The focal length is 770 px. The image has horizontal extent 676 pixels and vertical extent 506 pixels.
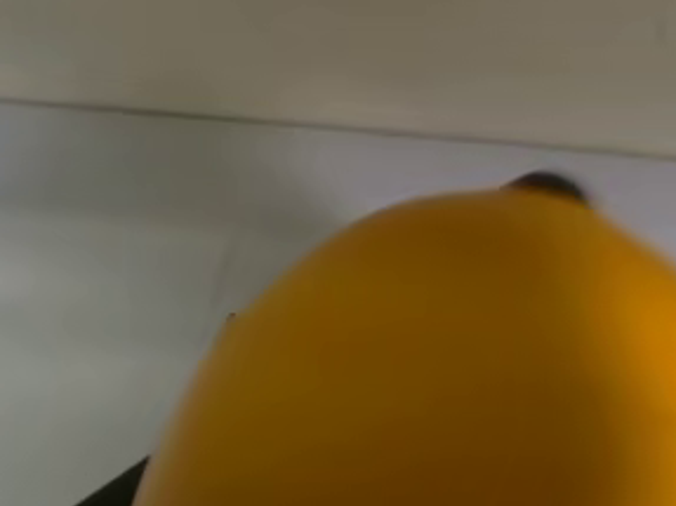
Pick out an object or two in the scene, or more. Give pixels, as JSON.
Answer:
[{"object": "yellow toy", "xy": [460, 448]}]

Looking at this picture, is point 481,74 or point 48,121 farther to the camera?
point 48,121

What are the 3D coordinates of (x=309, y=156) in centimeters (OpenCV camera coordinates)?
(-0.8, -2.9, 23.5)

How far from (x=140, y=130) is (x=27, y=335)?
7.5cm

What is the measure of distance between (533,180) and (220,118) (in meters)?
0.102

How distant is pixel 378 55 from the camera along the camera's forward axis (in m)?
0.213

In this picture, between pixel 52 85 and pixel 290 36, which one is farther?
pixel 52 85

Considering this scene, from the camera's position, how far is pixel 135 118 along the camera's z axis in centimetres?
25.5

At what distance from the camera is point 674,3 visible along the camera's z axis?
0.177m

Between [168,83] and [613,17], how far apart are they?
136 mm

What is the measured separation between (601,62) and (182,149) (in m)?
0.129

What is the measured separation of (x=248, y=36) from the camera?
0.220 m

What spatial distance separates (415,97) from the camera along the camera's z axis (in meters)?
0.222

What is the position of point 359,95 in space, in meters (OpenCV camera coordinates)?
(0.007, -0.047, 0.228)

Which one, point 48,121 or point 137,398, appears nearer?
point 137,398

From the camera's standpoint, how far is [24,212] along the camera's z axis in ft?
0.784

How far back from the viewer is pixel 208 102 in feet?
0.811

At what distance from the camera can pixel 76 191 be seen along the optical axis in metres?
0.241
